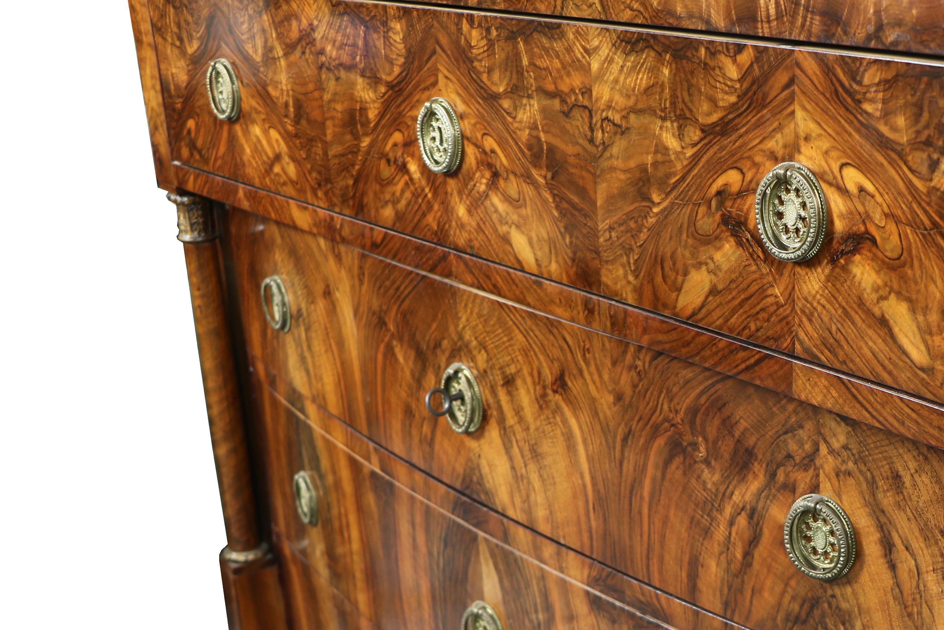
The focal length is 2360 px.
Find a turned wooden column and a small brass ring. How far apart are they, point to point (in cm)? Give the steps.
Turned wooden column: at (244, 532), depth ≈ 227.2 cm
Small brass ring: at (791, 213), depth ≈ 142.8 cm
Offset in the image plane ≈ 56.7 cm
Depth offset = 227.2 − 142.8 = 84.4 cm
Straight-line distance = √(offset in the image plane² + depth offset²) = √(56.7² + 84.4²) = 101.7 cm
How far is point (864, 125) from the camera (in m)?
1.372
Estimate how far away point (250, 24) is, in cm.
189.5
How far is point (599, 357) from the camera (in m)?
1.662
